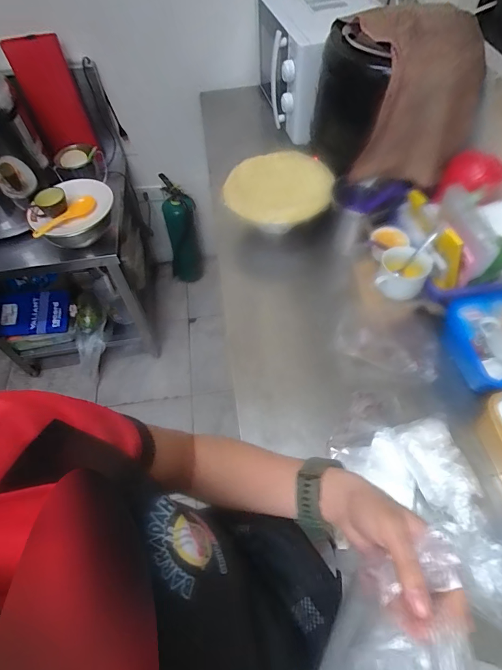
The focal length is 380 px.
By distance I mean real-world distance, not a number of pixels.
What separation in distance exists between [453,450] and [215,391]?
1.063 metres

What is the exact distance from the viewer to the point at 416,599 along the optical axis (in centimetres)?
26.4

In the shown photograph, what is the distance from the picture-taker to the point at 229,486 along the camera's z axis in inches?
17.10

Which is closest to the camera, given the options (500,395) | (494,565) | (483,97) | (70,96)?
(494,565)

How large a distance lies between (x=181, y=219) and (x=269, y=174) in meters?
0.825

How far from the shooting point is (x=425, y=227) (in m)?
0.744

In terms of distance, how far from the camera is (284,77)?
977 millimetres

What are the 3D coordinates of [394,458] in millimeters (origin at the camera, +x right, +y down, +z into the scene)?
(228, 195, 607)

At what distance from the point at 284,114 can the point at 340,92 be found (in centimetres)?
27.0

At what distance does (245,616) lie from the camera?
391 mm

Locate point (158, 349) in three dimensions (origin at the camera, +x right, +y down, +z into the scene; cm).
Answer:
(-37.8, 6.0, 156.4)

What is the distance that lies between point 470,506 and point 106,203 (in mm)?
1118

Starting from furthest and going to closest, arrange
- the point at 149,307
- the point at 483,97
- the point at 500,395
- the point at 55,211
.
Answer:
the point at 149,307, the point at 55,211, the point at 483,97, the point at 500,395

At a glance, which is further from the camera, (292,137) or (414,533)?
(292,137)

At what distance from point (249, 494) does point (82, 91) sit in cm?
134.9

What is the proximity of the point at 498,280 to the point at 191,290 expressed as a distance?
50.80 inches

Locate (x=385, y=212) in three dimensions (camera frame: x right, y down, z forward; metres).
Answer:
(0.272, -0.247, 0.772)

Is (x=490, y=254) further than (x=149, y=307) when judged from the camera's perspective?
No

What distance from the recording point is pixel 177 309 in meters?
1.725

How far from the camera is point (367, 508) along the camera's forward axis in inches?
12.68

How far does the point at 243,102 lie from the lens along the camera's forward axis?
1.140m

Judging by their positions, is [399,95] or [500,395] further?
[399,95]

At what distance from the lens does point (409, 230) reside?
761mm
